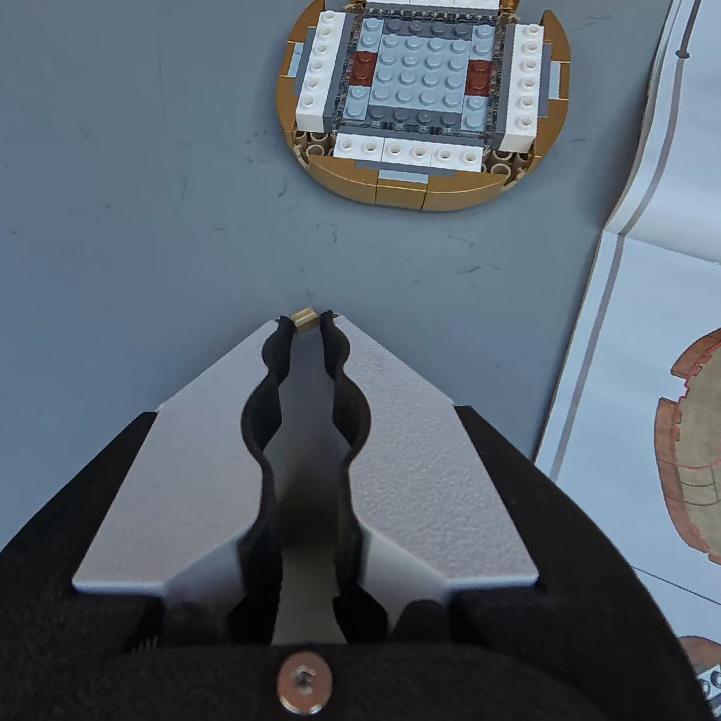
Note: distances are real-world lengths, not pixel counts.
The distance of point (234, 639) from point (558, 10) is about 258 millimetres.
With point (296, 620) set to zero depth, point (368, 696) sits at -79 millimetres.
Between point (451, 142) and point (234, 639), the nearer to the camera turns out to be point (234, 639).
